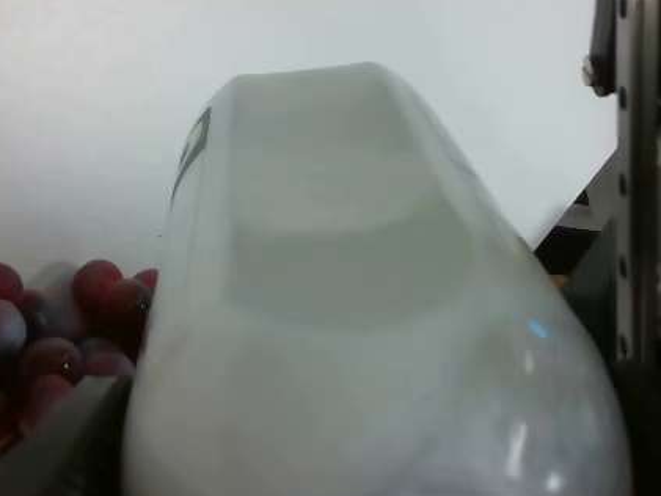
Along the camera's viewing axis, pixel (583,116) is 59.2 cm out.
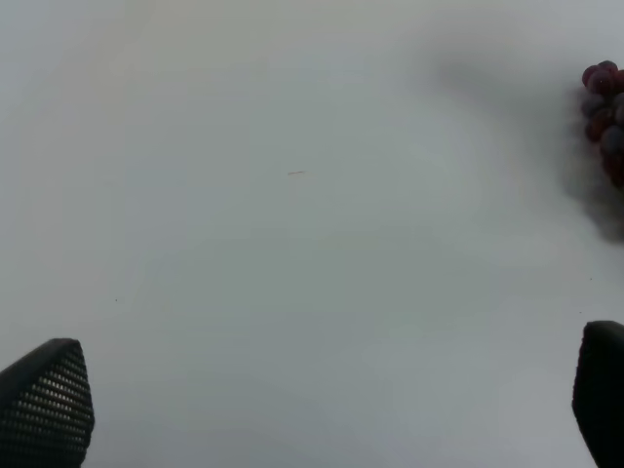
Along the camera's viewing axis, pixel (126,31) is 55.0 cm out.
